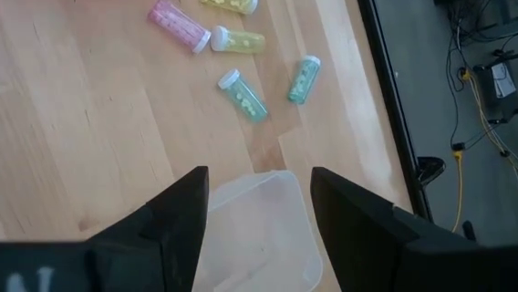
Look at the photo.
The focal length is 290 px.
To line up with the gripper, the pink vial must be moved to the right in this image.
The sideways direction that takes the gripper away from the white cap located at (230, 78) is right.
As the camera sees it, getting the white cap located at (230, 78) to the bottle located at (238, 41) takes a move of 0.9 cm to the right, 4.3 cm up and 1.1 cm forward.
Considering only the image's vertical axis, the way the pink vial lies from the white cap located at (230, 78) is up.
